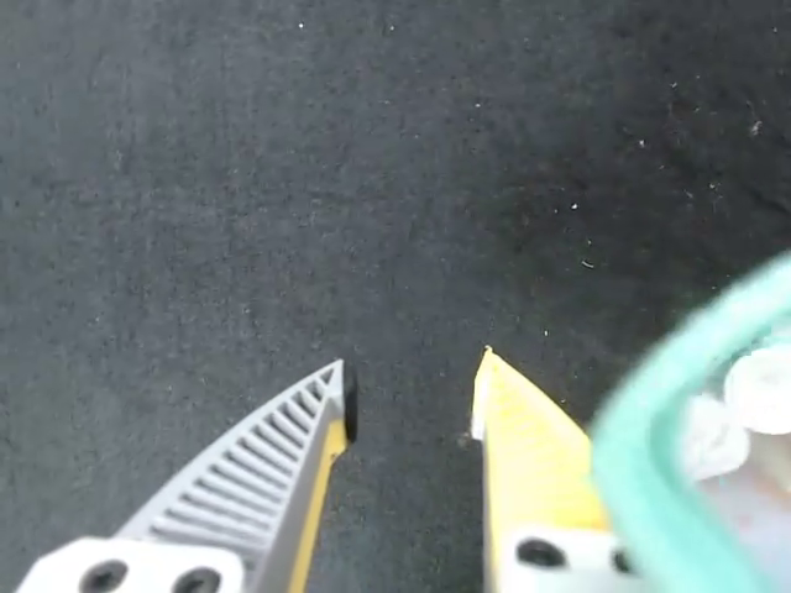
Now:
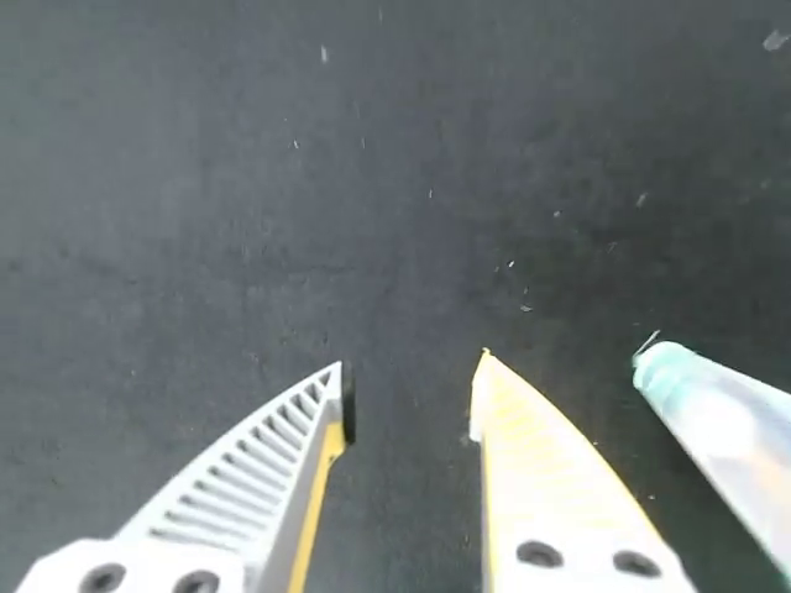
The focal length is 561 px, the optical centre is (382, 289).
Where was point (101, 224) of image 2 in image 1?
[42, 126]
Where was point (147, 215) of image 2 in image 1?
[100, 116]
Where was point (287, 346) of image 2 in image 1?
[284, 295]
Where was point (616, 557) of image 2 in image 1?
on the gripper
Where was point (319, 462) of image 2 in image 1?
on the gripper
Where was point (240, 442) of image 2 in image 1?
on the gripper
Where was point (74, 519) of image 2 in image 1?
[38, 482]
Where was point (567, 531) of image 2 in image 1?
on the gripper
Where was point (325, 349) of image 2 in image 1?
[331, 301]
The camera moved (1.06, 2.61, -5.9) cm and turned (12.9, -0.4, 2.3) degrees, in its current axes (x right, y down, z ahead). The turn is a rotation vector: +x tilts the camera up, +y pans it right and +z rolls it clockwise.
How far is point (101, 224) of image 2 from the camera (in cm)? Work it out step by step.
Match in image 1: (42, 126)
Lens distortion: small
Without the rotation = (42, 126) rotated by (-12.9, 0.4, -2.3) degrees = (56, 270)
Disparity in y = 270 - 224 = 46 px
Pixels from centre = 270 - 289 = -19 px
Depth = (focal length × move down - pixels from centre × move ahead) / disparity = (561 × 2.61 - (-19) × (-5.9)) / 46 = (1464.21 - 112.1) / 46 = 1352.11 / 46 = 29.4 cm
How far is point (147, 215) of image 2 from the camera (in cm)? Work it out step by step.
Match in image 1: (100, 116)
Lens distortion: small
Without the rotation = (100, 116) rotated by (-12.9, 0.4, -2.3) degrees = (112, 258)
Disparity in y = 258 - 215 = 43 px
Pixels from centre = 258 - 289 = -31 px
Depth = (focal length × move down - pixels from centre × move ahead) / disparity = (561 × 2.61 - (-31) × (-5.9)) / 43 = (1464.21 - 182.9) / 43 = 1281.31 / 43 = 29.8 cm
